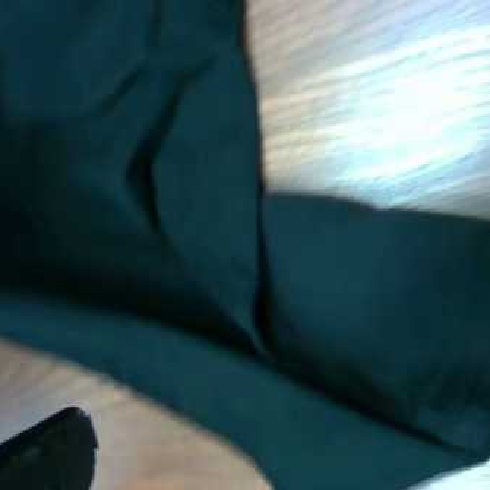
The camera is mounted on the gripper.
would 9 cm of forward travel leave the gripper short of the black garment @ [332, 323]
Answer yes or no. Yes
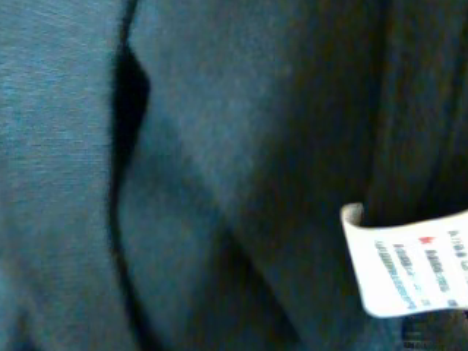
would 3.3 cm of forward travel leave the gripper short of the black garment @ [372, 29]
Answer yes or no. No
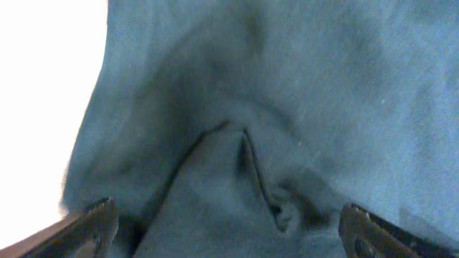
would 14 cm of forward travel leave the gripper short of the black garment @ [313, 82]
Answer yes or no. No
